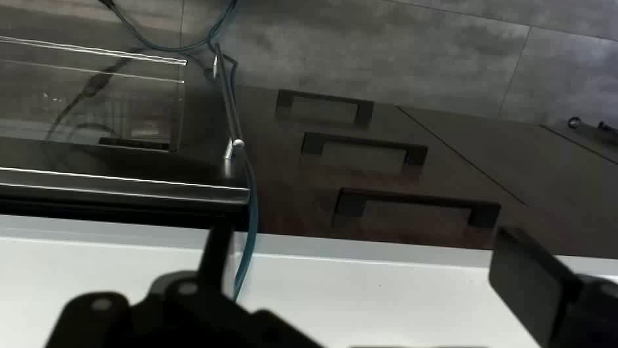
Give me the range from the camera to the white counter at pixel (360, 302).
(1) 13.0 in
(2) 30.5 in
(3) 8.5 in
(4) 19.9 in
(4) 19.9 in
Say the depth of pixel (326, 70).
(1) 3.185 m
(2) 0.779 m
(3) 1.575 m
(3) 1.575 m
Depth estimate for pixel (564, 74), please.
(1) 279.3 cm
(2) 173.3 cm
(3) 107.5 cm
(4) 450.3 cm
(2) 173.3 cm
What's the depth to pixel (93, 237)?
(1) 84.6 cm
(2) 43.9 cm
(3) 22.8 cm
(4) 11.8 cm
(2) 43.9 cm
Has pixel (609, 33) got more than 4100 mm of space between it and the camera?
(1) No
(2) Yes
(1) No
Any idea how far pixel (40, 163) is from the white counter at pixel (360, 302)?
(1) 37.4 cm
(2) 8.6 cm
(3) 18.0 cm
(1) 37.4 cm
